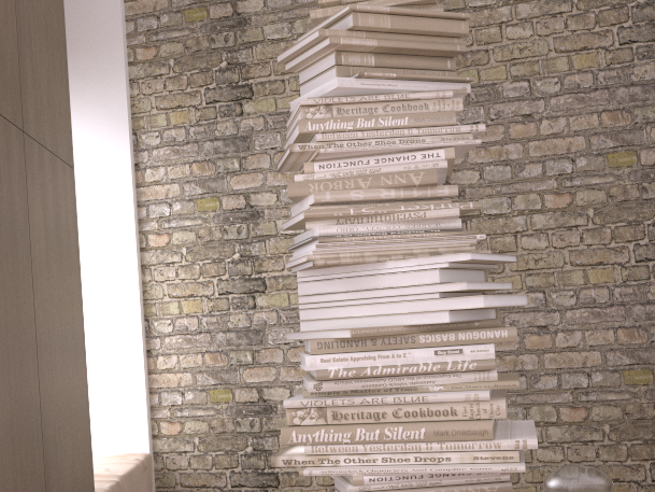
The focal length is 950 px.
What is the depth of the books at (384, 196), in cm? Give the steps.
Edge pixels: (293, 205), (457, 187)
Actual span ≈ 44.7 cm
Span in pixels = √((457 − 293)² + (205 − 187)²) = 165 px
Depth = focal length × actual span ÷ span in pixels = 950 × 44.7 ÷ 165 = 257.4 cm
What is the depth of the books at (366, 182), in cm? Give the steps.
Edge pixels: (287, 191), (446, 172)
Actual span ≈ 43.3 cm
Span in pixels = √((446 − 287)² + (191 − 172)²) = 160 px
Depth = focal length × actual span ÷ span in pixels = 950 × 43.3 ÷ 160 = 257.1 cm
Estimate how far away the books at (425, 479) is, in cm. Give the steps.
Edge pixels: (347, 480), (509, 478)
Actual span ≈ 42.9 cm
Span in pixels = √((509 − 347)² + (480 − 478)²) = 162 px
Depth = focal length × actual span ÷ span in pixels = 950 × 42.9 ÷ 162 = 251.6 cm
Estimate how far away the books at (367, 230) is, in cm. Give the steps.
Edge pixels: (296, 236), (461, 220)
Actual span ≈ 44.9 cm
Span in pixels = √((461 − 296)² + (236 − 220)²) = 166 px
Depth = focal length × actual span ÷ span in pixels = 950 × 44.9 ÷ 166 = 257.0 cm
